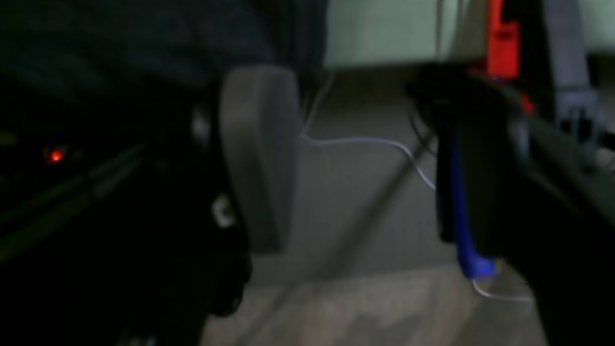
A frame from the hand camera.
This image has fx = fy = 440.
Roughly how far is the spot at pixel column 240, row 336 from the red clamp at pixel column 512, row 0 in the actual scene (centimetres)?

They're about 98.8 centimetres apart.

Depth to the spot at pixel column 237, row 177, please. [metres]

Looks like 0.087 metres.

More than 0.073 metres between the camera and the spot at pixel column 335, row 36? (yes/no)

Yes.

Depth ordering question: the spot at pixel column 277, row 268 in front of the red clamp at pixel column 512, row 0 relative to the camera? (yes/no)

No.

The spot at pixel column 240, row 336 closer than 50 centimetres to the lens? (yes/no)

No.

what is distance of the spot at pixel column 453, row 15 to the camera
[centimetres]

Looks like 16.7 centimetres.

